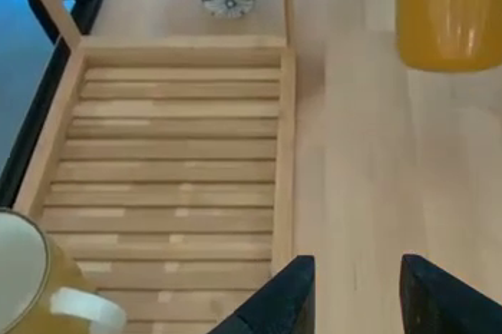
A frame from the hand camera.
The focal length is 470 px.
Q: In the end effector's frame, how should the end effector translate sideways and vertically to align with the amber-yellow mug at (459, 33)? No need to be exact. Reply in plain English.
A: Aligning the claw with the amber-yellow mug at (459, 33) in the gripper's frame takes 10 centimeters right and 5 centimeters up.
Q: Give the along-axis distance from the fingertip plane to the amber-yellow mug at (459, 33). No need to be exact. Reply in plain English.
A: The forward offset of the amber-yellow mug at (459, 33) from the gripper's fingertips along the tool axis is 28 centimeters.
